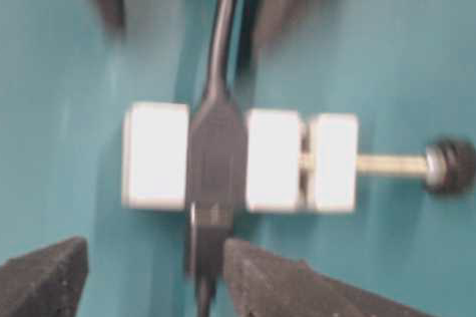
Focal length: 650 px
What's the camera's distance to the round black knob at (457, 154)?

about 19.2 cm

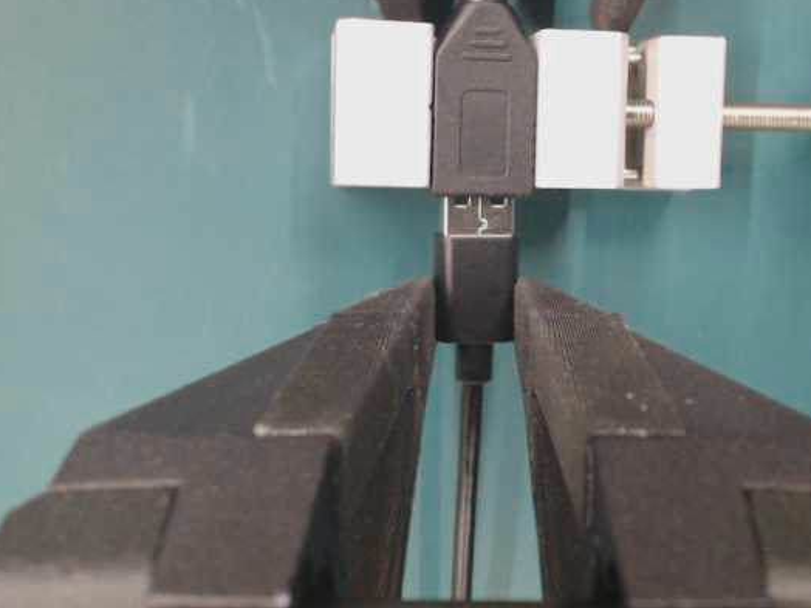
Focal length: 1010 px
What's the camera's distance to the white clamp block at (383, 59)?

about 16.2 cm

